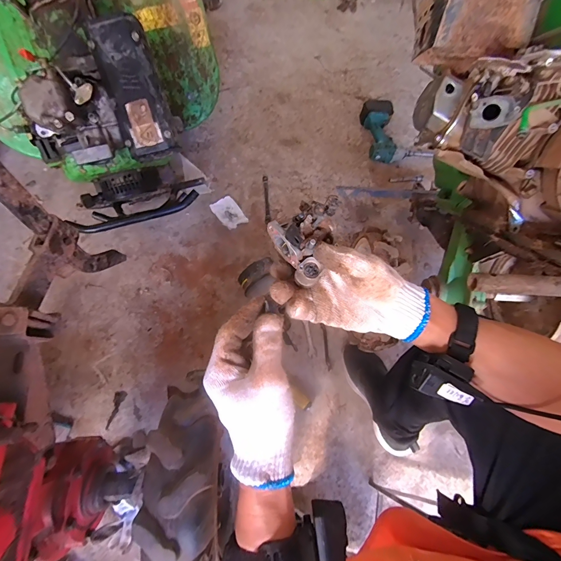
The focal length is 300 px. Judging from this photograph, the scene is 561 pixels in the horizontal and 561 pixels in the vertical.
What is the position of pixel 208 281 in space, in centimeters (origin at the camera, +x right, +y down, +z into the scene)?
(-22.0, 0.2, 93.4)

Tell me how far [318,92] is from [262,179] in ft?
2.01

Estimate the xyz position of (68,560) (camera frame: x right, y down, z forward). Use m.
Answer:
(-0.434, 0.572, 0.623)

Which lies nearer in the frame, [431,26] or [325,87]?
[431,26]

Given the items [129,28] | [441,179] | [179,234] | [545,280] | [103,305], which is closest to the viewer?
[545,280]

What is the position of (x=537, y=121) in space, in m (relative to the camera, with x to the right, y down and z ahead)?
(0.356, -0.219, 0.421)

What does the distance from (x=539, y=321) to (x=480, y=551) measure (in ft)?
1.89

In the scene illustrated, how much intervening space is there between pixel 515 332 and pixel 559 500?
0.24m

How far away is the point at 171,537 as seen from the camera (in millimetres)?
397

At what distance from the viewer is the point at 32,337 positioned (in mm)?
471

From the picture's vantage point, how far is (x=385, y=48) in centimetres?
153.4

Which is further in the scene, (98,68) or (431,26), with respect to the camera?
(98,68)

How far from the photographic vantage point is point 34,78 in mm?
550

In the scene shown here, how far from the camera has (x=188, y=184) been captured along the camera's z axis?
1012mm

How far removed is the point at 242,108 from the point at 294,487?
1.35 metres

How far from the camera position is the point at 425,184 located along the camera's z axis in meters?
1.12

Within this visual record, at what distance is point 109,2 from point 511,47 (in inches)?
37.25

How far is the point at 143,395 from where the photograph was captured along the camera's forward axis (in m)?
0.79

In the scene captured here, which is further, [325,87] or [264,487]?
[325,87]

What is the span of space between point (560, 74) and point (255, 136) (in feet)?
3.34

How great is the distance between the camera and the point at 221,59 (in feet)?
4.63

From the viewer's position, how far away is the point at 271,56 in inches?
57.13

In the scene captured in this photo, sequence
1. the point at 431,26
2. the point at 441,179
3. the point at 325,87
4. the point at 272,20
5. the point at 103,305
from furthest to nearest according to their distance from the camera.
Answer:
the point at 272,20
the point at 325,87
the point at 103,305
the point at 441,179
the point at 431,26
